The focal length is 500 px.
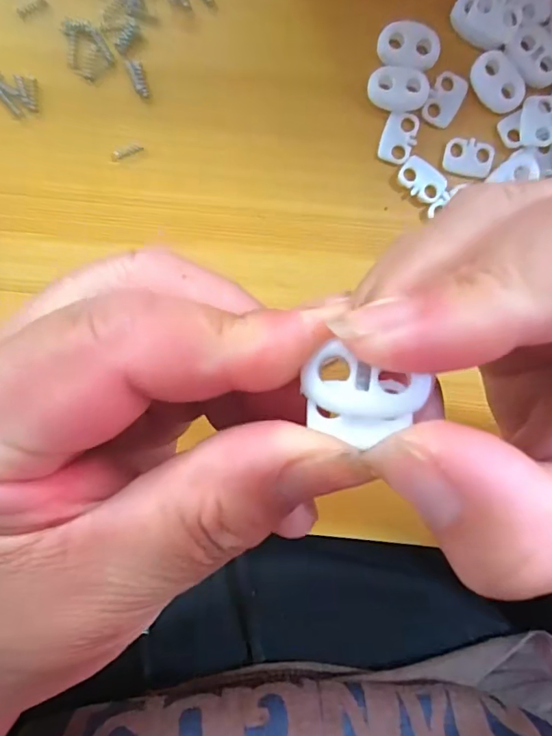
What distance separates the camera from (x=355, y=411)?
0.087 m

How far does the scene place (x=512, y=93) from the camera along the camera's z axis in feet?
0.607

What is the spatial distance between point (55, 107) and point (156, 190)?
49 mm

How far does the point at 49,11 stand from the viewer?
0.621 feet

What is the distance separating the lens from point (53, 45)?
19.1 cm

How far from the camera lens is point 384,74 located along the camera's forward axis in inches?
7.24

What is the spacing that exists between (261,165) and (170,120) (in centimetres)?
3.9

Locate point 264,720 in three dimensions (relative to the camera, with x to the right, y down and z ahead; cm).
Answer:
(-0.4, 11.7, 16.6)

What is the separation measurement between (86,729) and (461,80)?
266 mm

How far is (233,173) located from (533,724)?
0.745 feet

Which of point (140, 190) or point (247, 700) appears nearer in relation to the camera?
point (247, 700)

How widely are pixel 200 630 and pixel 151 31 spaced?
0.772 ft

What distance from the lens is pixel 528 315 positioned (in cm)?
7.1

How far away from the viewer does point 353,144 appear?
194mm

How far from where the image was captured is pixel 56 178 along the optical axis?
0.655 feet

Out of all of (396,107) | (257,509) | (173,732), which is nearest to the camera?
(257,509)

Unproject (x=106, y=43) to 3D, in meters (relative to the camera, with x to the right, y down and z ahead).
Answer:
(-0.064, -0.122, 0.189)

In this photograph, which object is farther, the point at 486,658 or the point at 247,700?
the point at 486,658

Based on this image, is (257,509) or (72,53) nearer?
(257,509)

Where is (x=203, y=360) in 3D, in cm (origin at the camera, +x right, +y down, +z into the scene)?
(-1.2, -0.1, 8.1)

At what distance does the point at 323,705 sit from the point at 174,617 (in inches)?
2.92

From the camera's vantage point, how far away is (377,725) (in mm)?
169

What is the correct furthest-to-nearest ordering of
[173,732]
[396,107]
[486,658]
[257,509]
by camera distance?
[486,658]
[396,107]
[173,732]
[257,509]
